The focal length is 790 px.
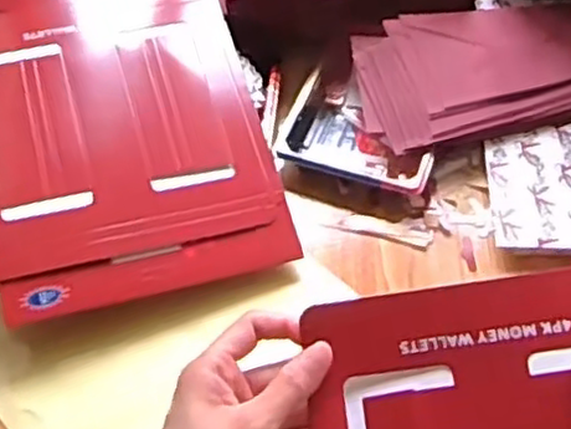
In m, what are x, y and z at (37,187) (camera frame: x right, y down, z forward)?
(-0.167, -0.019, 0.536)

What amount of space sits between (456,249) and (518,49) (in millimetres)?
179

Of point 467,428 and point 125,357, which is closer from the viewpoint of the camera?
point 467,428

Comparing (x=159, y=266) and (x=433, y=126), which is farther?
(x=433, y=126)

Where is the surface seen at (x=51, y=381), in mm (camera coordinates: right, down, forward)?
(-146, 103, 499)

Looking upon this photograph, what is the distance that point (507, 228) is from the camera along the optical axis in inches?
21.24

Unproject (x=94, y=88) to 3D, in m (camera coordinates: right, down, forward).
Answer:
(-0.140, -0.093, 0.583)

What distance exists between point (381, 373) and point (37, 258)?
0.235 meters

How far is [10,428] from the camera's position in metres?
0.478

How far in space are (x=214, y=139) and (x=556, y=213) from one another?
0.247 meters

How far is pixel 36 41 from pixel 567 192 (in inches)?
16.07

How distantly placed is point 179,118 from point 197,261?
0.375ft

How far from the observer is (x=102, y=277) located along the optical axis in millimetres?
511

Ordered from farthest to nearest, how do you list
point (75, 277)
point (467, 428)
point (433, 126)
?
point (433, 126) → point (75, 277) → point (467, 428)

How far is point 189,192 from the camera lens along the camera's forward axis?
21.47 inches

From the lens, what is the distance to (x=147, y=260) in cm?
52.0

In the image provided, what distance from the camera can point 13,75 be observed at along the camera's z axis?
0.580 m

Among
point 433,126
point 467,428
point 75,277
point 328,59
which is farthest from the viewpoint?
point 328,59

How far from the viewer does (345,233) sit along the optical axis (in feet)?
1.818

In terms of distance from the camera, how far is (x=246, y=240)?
0.535 metres

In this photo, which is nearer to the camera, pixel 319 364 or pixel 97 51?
pixel 319 364

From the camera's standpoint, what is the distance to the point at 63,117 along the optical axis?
571 mm

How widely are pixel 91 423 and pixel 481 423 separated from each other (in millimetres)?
230
